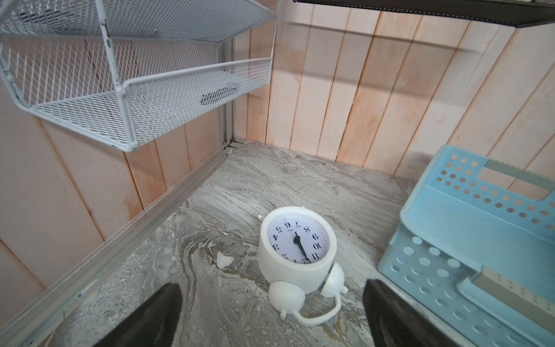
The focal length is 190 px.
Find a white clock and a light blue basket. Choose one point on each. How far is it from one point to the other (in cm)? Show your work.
White clock: pixel (297, 243), depth ≈ 22.4 cm
Light blue basket: pixel (471, 225), depth ≈ 32.6 cm
Offset in the image plane ≈ 30.5 cm
Depth offset = 32.6 - 22.4 = 10.2 cm
Distance = √(offset in the image plane² + depth offset²) = √(30.5² + 10.2²) = 32.2 cm
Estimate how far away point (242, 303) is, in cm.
19.6
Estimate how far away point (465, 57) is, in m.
0.336
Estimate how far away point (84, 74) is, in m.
0.204
